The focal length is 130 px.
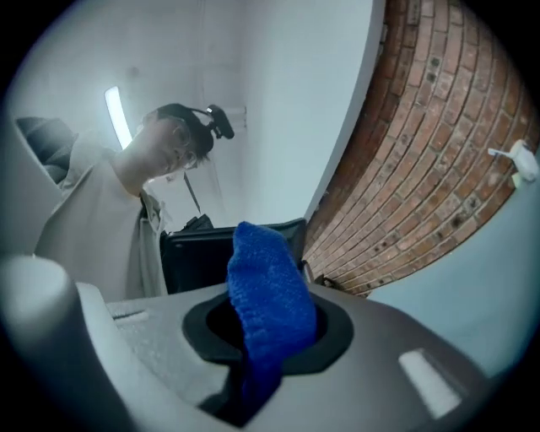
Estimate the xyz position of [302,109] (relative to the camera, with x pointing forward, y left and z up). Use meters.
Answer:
(0.589, -0.183, 0.599)

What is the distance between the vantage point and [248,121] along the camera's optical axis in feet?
4.358

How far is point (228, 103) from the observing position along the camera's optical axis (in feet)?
3.929

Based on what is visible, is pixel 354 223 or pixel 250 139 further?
pixel 250 139

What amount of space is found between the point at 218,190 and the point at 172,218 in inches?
47.53

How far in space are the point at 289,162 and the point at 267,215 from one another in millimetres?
869

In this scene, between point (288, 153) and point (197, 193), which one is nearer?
point (288, 153)

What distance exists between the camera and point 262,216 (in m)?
1.797

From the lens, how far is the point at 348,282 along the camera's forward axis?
2.700ft

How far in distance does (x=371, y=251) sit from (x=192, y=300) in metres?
0.846

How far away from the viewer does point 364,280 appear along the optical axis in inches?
26.85

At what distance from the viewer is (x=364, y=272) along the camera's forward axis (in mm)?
670

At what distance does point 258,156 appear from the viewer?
1346mm

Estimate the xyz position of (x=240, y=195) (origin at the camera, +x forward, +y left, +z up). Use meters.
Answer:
(2.644, 0.631, 0.424)

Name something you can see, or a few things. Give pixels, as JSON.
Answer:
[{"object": "dark headset", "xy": [198, 117]}]

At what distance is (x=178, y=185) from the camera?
1.885 meters

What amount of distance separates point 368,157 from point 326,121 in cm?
26.5
